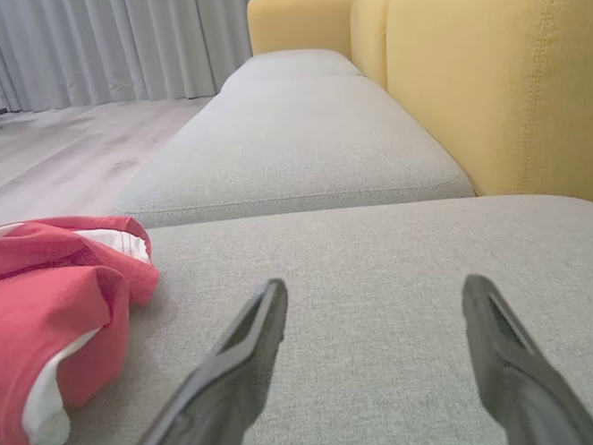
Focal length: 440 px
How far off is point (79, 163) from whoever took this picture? Roughly 2233 millimetres.
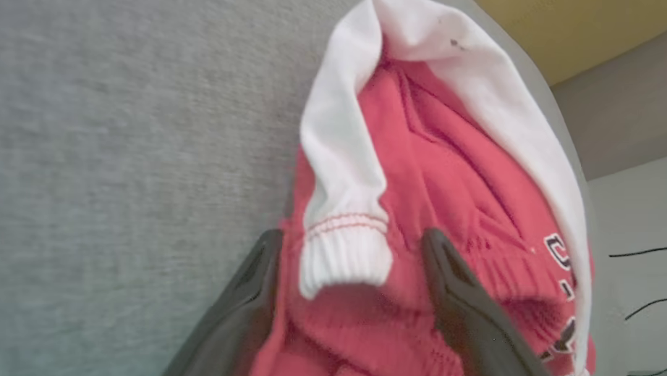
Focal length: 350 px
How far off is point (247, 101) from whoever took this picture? Roughly 129 millimetres.
